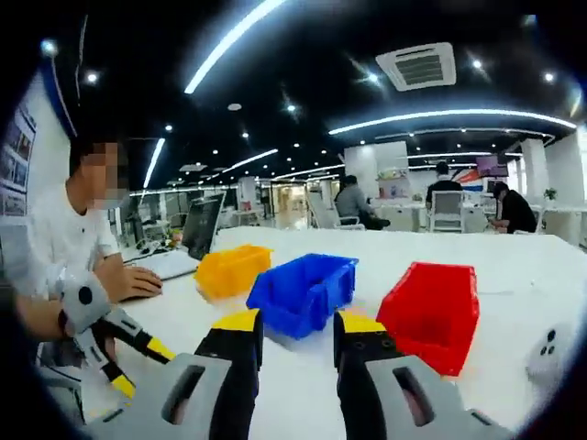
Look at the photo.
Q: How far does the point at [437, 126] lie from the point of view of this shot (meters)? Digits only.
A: 3.357
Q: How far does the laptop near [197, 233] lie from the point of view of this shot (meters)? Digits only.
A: 0.705
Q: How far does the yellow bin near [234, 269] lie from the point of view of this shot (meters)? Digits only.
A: 0.383
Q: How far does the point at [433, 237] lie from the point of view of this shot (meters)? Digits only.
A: 0.676
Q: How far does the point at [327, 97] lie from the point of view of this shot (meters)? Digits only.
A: 2.738
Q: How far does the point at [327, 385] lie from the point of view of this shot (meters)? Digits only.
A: 0.147
